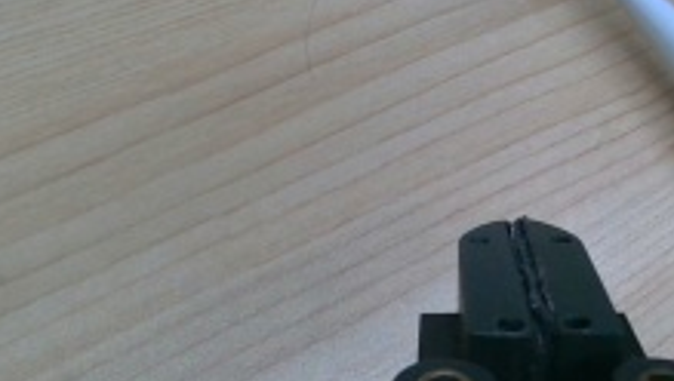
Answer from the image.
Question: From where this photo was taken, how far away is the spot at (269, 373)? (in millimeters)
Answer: 134 millimeters, roughly.

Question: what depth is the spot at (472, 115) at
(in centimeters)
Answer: 16.4 centimeters from the camera.

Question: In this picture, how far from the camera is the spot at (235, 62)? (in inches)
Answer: Somewhere near 6.9 inches.

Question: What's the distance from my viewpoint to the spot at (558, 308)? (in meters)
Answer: The camera is 0.077 meters from the spot at (558, 308).

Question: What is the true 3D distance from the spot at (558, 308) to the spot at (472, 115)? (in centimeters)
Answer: Straight line: 9.3 centimeters.

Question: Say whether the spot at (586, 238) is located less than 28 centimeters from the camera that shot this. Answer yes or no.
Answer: yes

